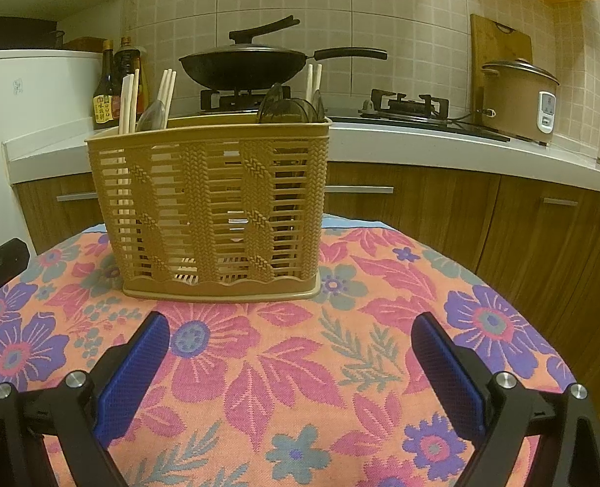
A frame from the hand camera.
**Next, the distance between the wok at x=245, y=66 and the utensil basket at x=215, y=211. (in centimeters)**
About 49.3 centimeters.

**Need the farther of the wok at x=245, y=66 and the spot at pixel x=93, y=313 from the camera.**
My answer is the wok at x=245, y=66.

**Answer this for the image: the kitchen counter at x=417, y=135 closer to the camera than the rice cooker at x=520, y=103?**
yes

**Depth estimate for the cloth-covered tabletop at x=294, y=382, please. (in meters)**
I'd say 0.184 meters.

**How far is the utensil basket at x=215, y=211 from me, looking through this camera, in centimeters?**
21.1 centimeters or so.

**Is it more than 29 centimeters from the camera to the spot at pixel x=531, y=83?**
yes

